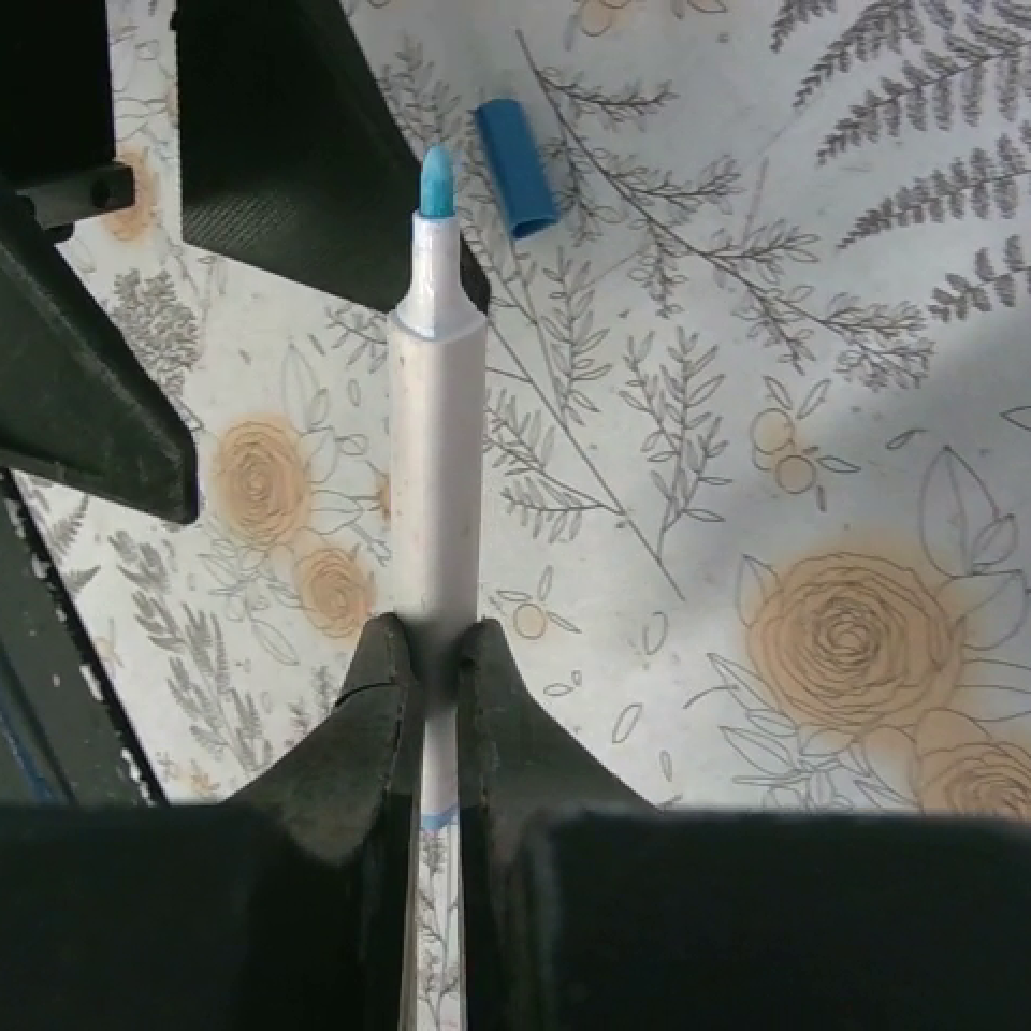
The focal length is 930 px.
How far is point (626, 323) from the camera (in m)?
0.215
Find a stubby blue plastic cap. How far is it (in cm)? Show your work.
Location: (512, 160)
Edge pixels: (494, 100), (536, 231)
Size in the image = sqrt((536 - 494)^2 + (231 - 100)^2) = 138 px
Physical size ≈ 3.3 cm
Distance = focal length * physical size / size in the image = 930 * 3.3 / 138 = 22.2 cm
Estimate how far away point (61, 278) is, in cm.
11.4
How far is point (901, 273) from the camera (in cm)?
18.3
